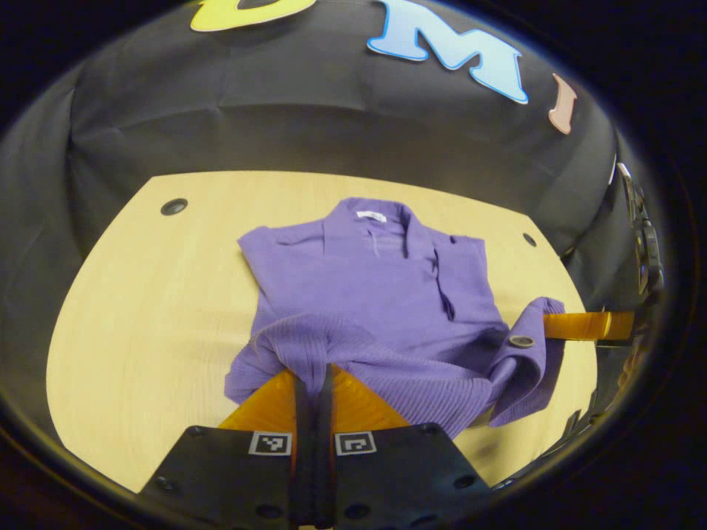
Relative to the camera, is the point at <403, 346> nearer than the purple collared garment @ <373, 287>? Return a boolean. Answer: true
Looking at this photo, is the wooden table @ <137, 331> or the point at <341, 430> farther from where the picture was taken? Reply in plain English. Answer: Between the wooden table @ <137, 331> and the point at <341, 430>, the object deeper in the scene is the wooden table @ <137, 331>.
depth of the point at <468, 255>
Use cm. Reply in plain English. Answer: The point at <468, 255> is at a depth of 37.1 cm.
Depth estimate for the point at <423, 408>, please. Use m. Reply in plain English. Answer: Measured from the camera, the point at <423, 408> is 0.127 m away.
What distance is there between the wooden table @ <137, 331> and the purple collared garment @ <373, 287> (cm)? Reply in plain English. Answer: The estimated distance from the purple collared garment @ <373, 287> to the wooden table @ <137, 331> is 34.2 cm.
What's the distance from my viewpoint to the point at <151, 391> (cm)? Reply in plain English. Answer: From where the picture was taken, the point at <151, 391> is about 16.3 cm away.
